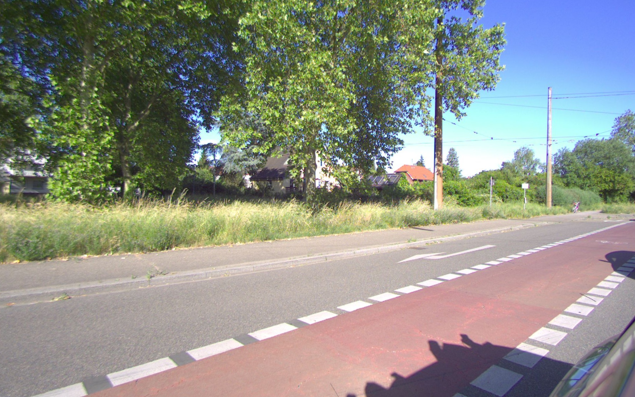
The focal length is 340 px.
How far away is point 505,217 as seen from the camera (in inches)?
830

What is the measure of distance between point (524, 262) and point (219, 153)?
156ft

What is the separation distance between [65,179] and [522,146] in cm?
7860

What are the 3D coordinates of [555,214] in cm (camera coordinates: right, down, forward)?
(1756, 115, 2600)

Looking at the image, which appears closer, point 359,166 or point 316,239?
point 316,239

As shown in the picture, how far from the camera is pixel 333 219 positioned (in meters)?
12.4

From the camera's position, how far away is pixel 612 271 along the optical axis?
7097 mm

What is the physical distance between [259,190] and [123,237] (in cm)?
3377

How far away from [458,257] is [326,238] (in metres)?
3.92

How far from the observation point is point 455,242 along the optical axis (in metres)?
11.3

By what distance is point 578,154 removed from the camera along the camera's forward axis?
52792mm

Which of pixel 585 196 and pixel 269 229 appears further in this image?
pixel 585 196

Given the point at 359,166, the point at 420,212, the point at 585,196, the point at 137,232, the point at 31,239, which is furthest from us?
the point at 585,196

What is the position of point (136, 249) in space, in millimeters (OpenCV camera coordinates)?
(-4183, 1125, 7857)

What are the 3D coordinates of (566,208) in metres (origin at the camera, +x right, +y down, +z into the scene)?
(20.73, 0.83, 29.40)

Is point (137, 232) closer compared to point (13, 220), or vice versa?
point (13, 220)

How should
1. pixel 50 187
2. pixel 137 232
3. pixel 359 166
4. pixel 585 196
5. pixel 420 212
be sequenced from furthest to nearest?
pixel 585 196 > pixel 359 166 > pixel 420 212 > pixel 50 187 > pixel 137 232

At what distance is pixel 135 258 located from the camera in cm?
718

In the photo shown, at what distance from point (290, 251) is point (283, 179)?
3396 cm

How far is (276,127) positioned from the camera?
12.6 metres

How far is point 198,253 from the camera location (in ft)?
25.8

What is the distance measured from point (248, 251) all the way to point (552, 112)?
31.7 meters

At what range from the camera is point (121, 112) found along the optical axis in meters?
22.0
